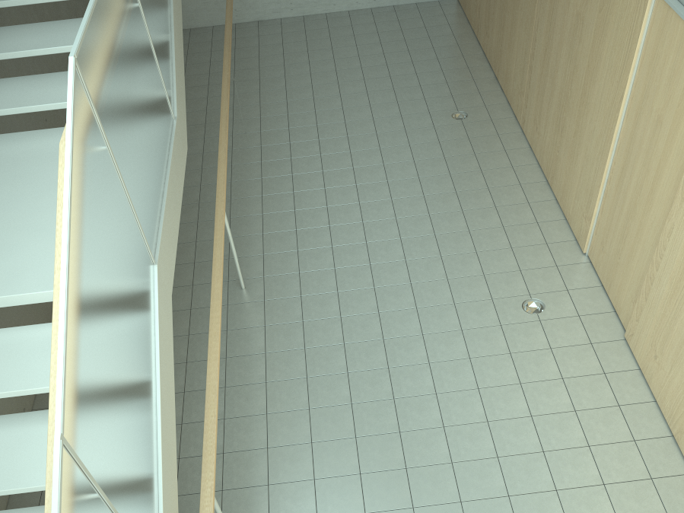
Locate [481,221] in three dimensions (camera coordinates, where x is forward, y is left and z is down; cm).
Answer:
(646, -132, -32)

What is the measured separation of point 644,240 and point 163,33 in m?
3.60

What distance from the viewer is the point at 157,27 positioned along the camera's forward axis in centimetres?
478

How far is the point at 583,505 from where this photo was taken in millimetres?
3928

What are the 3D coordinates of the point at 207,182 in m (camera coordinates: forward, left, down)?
(7.38, 1.42, -0.73)

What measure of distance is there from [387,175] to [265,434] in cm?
347

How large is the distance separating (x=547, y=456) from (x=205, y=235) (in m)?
3.93

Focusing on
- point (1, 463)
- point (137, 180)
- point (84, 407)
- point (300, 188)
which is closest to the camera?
point (84, 407)

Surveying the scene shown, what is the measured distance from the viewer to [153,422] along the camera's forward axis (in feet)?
9.79

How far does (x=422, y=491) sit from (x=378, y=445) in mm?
496

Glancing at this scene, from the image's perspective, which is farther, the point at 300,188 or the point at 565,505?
the point at 300,188

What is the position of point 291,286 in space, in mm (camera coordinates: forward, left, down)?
(5930, 453, 267)

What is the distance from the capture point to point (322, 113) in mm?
8348

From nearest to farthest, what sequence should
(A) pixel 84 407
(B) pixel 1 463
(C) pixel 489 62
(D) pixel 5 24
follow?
(A) pixel 84 407 < (B) pixel 1 463 < (D) pixel 5 24 < (C) pixel 489 62

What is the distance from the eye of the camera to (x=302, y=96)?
8718mm

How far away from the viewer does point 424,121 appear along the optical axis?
801 cm

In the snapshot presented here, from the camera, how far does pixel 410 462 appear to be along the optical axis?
432 centimetres

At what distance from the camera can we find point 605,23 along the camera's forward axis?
17.9ft

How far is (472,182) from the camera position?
6979mm

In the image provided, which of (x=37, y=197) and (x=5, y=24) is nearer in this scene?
(x=37, y=197)

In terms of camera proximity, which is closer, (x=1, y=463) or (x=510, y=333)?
(x=1, y=463)

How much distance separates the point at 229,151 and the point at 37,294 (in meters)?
4.48

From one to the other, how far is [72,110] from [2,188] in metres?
1.96
